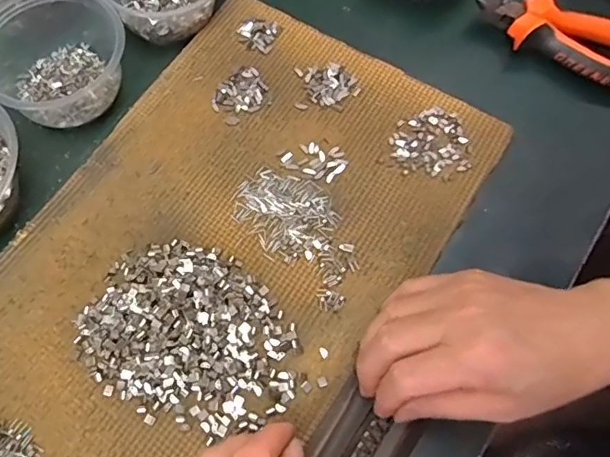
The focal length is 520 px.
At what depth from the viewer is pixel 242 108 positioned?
420 mm

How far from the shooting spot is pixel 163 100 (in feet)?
1.378

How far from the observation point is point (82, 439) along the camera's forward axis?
0.317 m

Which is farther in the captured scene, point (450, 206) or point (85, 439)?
point (450, 206)

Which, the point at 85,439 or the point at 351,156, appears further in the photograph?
the point at 351,156

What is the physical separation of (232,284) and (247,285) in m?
0.011

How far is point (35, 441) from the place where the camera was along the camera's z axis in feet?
1.026

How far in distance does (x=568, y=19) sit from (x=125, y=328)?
0.433 metres

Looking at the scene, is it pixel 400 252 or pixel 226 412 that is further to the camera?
pixel 400 252

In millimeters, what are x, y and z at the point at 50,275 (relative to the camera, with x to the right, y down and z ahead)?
(-186, 34, 360)

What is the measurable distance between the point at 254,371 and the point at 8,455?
0.162 meters

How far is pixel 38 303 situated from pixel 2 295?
2.6cm

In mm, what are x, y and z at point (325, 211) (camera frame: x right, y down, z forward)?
(14, -13, 390)

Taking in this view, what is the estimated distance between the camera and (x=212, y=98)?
16.64 inches

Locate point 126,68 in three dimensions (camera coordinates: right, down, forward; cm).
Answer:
(-15.6, -14.1, 43.6)

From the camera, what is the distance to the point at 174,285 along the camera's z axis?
0.347 metres

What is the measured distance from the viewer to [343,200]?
395 millimetres

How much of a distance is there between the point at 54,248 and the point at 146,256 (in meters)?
0.073

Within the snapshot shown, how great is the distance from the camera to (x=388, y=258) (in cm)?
38.1

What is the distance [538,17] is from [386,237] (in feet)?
0.766

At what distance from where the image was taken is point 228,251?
373 mm

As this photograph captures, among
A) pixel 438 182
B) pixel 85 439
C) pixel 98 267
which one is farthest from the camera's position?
pixel 438 182

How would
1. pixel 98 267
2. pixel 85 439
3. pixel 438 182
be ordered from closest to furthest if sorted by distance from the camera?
pixel 85 439 < pixel 98 267 < pixel 438 182
